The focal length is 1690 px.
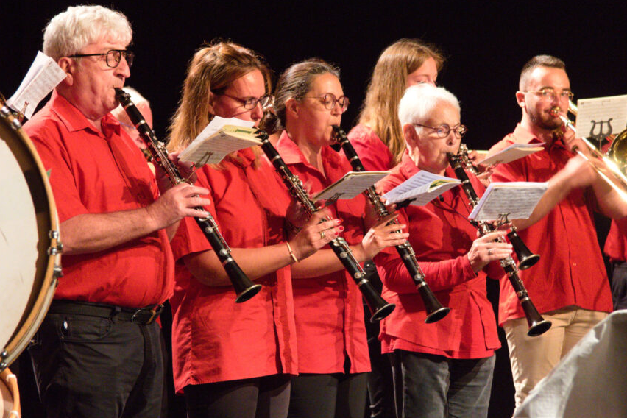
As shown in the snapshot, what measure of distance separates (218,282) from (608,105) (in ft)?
8.03

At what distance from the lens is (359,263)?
6.49 metres

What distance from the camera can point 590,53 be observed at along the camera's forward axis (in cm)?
1024

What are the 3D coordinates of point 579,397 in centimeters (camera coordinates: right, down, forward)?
(41, 29, 264)

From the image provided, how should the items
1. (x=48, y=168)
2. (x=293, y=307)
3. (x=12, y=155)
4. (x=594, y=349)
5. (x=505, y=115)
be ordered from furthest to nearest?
1. (x=505, y=115)
2. (x=293, y=307)
3. (x=48, y=168)
4. (x=12, y=155)
5. (x=594, y=349)

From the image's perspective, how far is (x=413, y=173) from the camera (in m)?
6.64

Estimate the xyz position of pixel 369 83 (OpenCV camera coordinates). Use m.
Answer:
(0.34, -0.77, 10.38)

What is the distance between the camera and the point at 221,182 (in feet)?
17.8

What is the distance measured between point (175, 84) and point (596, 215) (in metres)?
2.68

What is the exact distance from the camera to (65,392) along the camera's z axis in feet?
14.4

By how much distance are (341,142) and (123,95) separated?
67.6 inches

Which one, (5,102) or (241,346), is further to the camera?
(241,346)

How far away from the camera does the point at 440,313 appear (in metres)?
5.87

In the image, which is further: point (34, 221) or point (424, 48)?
point (424, 48)

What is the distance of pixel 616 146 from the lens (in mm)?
7718

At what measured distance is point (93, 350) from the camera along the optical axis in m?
4.44

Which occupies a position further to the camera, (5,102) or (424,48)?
(424,48)

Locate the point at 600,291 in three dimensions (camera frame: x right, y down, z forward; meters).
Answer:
(1.20, 0.34, 7.13)

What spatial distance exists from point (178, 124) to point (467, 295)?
4.28 feet

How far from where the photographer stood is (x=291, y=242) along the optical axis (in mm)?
5398

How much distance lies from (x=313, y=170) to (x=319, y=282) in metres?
0.62

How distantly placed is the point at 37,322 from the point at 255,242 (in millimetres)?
2080

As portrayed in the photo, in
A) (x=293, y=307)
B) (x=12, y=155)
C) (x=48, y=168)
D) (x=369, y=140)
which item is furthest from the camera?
(x=369, y=140)
